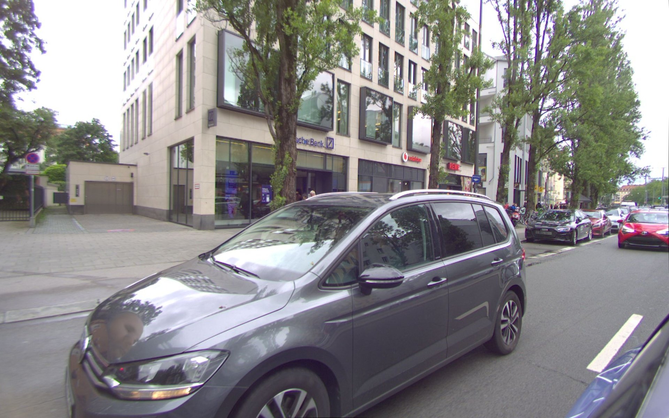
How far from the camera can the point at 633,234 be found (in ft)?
42.5

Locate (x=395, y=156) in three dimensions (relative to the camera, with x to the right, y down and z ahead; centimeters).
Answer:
(462, -334, 2455)

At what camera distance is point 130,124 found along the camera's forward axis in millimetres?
27456

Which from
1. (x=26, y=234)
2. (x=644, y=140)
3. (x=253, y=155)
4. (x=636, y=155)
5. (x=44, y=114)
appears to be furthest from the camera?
(x=644, y=140)

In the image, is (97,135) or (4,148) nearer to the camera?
(4,148)

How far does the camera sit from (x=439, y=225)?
9.48ft

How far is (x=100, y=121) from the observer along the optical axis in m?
74.9

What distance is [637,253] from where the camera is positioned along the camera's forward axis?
1144 centimetres

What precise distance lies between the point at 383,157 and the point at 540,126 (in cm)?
1249

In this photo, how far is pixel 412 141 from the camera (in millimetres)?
25460

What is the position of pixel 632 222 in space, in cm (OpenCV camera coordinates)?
(1160, 65, 1324)

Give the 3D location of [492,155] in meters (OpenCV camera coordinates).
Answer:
(20.64, -6.04, 43.92)

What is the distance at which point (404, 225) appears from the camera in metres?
3.02

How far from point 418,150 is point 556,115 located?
10197mm

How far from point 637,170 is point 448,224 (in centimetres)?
7590

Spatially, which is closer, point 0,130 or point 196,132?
point 196,132

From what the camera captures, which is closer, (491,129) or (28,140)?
(28,140)

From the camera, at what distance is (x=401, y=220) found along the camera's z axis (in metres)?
3.20

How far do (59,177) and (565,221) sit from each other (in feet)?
150

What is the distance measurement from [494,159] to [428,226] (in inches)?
1801

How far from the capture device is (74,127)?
7087 cm

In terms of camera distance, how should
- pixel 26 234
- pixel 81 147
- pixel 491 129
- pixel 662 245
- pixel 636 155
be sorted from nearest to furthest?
pixel 26 234 → pixel 662 245 → pixel 491 129 → pixel 636 155 → pixel 81 147

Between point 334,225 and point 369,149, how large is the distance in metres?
19.0
